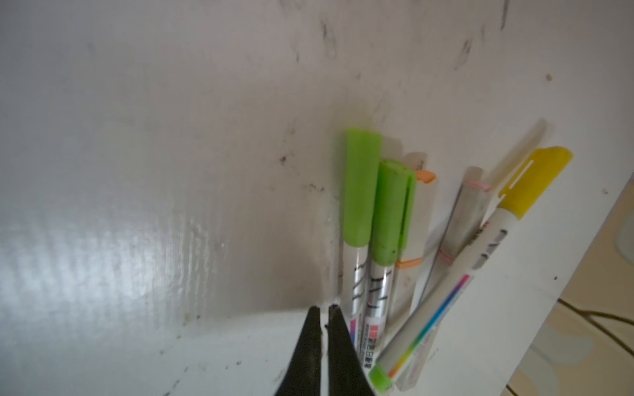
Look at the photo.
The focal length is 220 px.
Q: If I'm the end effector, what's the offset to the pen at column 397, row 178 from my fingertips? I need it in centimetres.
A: Right by 2.8 cm, up by 5.5 cm, forward by 1.4 cm.
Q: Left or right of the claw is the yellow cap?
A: Right.
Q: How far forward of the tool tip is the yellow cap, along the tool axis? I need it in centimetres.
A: Roughly 4.0 cm.
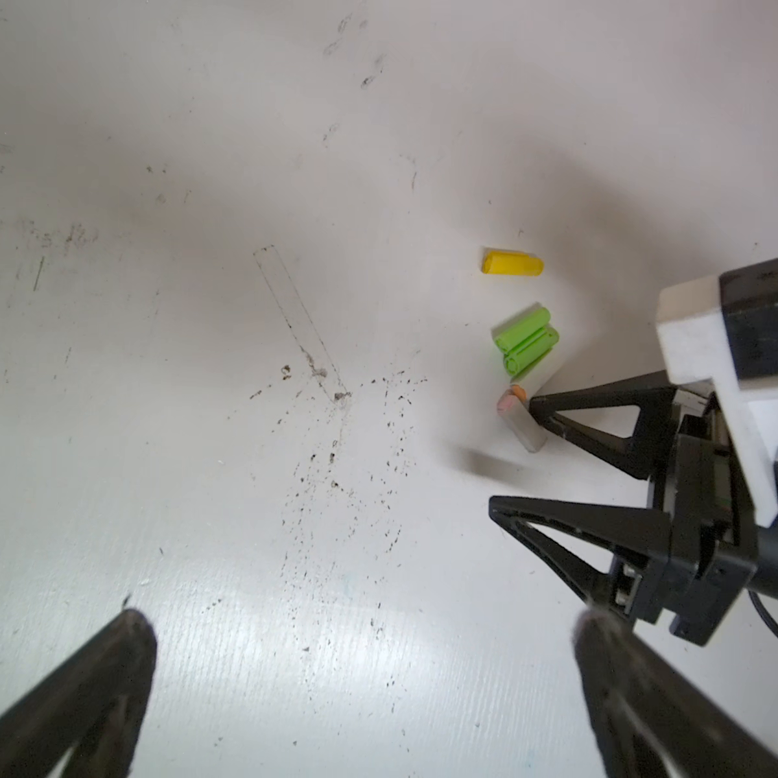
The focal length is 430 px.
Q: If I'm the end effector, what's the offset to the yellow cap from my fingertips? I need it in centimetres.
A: Right by 8.9 cm, up by 3.2 cm, forward by 21.2 cm.
